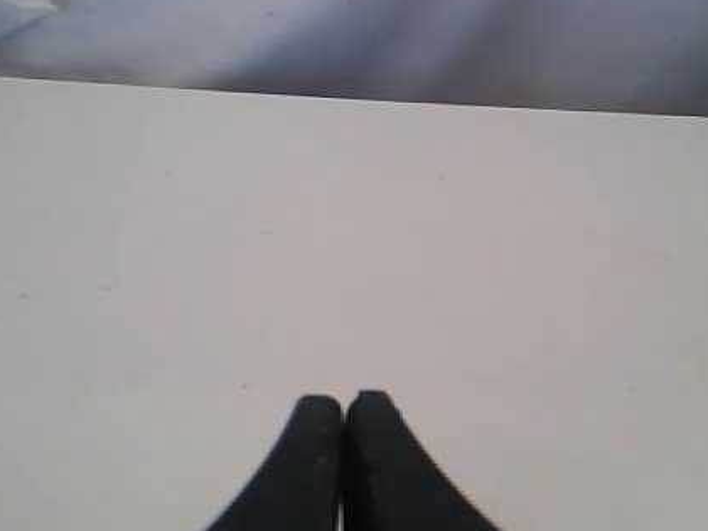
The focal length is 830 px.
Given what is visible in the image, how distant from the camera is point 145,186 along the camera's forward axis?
0.543 meters

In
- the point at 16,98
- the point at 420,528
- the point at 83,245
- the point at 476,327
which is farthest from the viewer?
the point at 16,98

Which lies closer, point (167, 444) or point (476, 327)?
point (167, 444)

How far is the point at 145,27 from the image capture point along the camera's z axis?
80.0 cm

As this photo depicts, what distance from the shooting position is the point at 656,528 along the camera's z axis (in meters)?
0.337

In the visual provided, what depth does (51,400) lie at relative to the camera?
0.374 meters

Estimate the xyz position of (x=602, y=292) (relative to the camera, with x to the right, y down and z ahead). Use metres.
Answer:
(0.140, 0.015, 0.472)

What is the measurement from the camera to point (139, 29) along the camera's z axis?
2.628ft

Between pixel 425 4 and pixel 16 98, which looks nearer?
pixel 16 98

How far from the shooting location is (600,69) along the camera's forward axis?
85.4 cm

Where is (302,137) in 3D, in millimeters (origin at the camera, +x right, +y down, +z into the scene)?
(-39, -96, 620)

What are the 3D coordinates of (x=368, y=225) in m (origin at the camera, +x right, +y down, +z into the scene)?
(0.009, -0.025, 0.517)

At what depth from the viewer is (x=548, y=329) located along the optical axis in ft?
1.441

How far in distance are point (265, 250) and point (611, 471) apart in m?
0.228

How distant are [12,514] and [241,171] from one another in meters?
0.300

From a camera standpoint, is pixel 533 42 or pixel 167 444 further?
pixel 533 42

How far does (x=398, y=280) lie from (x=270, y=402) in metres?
0.121

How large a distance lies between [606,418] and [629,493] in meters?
0.043

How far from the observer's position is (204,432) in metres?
0.363

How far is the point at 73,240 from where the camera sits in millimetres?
484

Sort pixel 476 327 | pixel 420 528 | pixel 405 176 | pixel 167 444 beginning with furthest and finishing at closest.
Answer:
pixel 405 176
pixel 476 327
pixel 167 444
pixel 420 528

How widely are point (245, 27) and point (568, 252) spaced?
43.6 centimetres

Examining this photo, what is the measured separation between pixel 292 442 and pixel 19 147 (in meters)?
0.542
